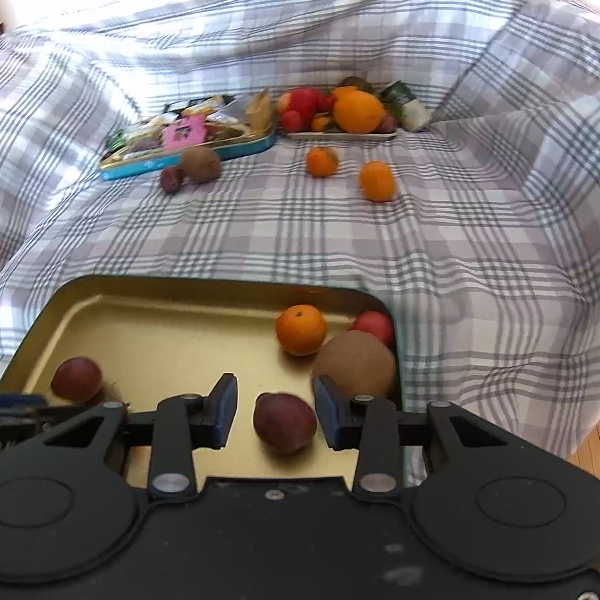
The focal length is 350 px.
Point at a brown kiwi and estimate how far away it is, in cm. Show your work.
Position in the image: (361, 366)
Edge pixels: (322, 346), (394, 384)
Apparent size = √((394 − 322)² + (384 − 346)²) = 81 px
True size ≈ 5.4 cm
Distance from the camera = focal length × true size ÷ apparent size = 350 × 5.4 ÷ 81 = 23.3 cm
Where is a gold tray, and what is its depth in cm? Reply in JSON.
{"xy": [161, 338], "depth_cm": 29.3}
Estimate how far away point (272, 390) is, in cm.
25.5
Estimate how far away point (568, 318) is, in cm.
23.9
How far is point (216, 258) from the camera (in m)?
0.330
